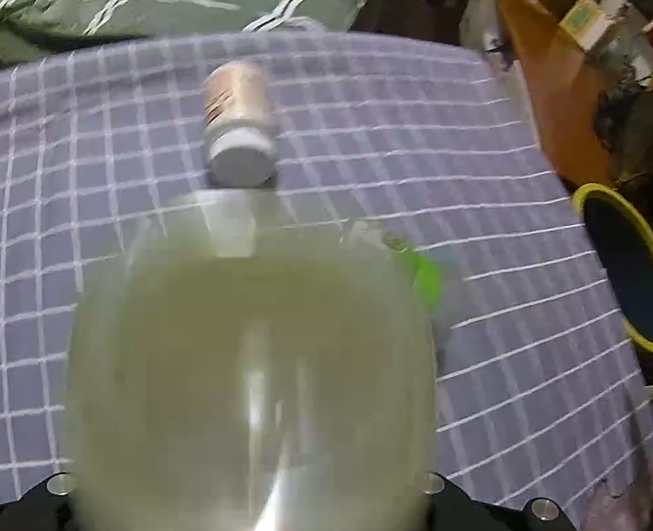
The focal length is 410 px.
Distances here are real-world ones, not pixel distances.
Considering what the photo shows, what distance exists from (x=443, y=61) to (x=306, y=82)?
159 mm

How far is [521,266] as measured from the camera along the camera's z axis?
0.954 ft

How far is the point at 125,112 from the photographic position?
0.893 ft

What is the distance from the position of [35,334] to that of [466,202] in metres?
0.306

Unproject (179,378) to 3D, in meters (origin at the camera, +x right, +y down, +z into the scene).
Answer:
(-0.031, 0.024, 0.081)

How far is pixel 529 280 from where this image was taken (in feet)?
0.938

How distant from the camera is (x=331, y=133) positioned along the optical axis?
30.7 centimetres

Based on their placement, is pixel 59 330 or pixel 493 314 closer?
pixel 59 330

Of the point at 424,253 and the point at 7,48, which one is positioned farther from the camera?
the point at 7,48

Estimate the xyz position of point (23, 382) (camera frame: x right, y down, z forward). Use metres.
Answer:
(-0.158, 0.060, 0.168)

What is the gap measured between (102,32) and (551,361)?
33.73 inches

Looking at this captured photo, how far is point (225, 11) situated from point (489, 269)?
0.698m

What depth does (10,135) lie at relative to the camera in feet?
0.783

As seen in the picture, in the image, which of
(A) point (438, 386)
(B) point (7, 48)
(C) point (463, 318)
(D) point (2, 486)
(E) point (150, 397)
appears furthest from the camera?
(B) point (7, 48)

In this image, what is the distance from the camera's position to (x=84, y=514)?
6.0 cm

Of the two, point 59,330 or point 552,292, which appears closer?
point 59,330

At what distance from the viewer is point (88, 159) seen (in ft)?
0.806

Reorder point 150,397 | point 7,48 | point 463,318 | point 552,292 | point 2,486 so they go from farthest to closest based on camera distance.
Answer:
point 7,48 → point 552,292 → point 463,318 → point 2,486 → point 150,397

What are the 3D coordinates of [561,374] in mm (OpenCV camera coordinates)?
(173, 70, 254)

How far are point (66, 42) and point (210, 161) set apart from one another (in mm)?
713

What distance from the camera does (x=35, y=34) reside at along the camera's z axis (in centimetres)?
62.4

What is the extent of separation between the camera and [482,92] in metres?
0.374

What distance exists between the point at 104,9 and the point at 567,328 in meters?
0.938
